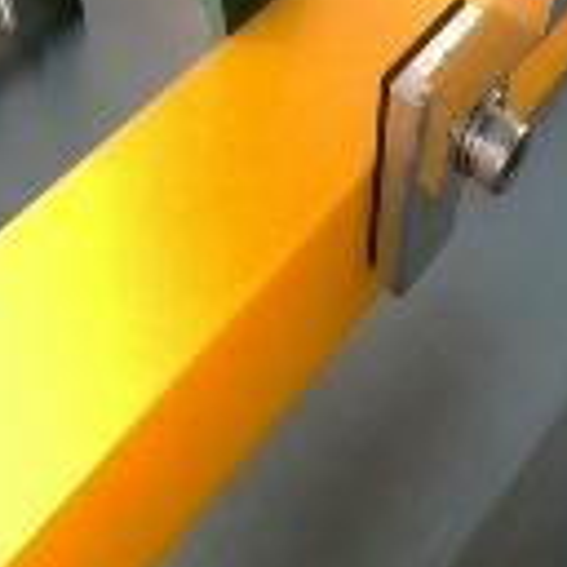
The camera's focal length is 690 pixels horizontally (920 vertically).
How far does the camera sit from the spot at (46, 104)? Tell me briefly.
Roughly 13.5 inches.
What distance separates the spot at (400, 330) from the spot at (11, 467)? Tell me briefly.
Somewhere around 8.1 inches.
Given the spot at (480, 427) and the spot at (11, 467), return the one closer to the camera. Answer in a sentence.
The spot at (11, 467) is closer to the camera.
